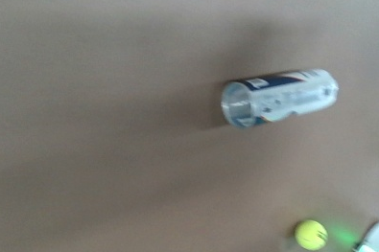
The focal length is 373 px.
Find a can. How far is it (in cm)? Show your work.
Pixel: (278, 97)
Edge pixels: (276, 75), (283, 119)
Apparent size = √((283 - 276)² + (119 - 75)²) = 45 px
Real size ≈ 7.4 cm
Distance = focal length · real size / apparent size = 373 · 7.4 / 45 = 61.3 cm
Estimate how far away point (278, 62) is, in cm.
66.1
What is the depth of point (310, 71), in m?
0.67
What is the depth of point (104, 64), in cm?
47.5
